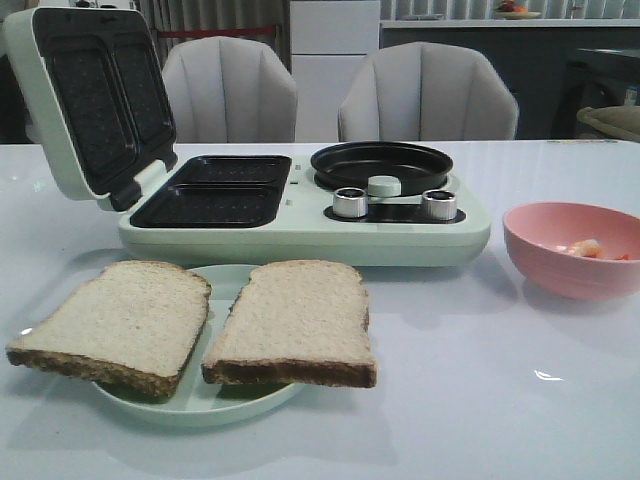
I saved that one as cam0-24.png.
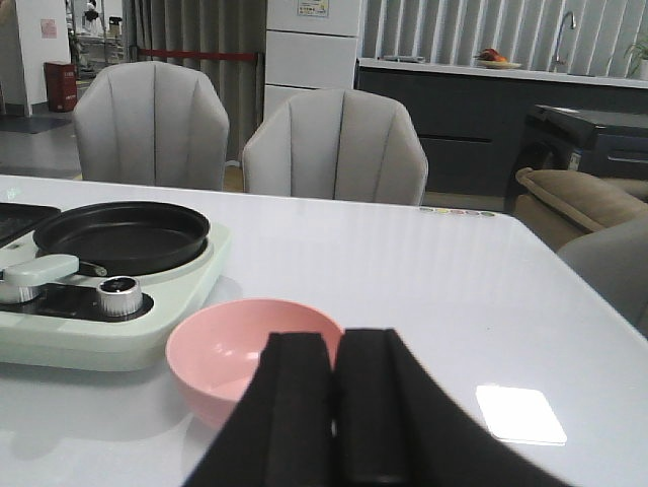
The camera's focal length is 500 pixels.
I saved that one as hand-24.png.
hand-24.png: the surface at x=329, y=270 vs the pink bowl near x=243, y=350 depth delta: 214 mm.
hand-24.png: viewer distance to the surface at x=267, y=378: 93 mm.
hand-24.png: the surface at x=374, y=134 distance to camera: 1317 mm.
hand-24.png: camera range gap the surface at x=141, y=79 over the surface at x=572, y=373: 1242 mm.
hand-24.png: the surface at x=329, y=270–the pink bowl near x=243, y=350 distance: 232 mm.
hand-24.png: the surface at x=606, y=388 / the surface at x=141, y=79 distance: 1662 mm.
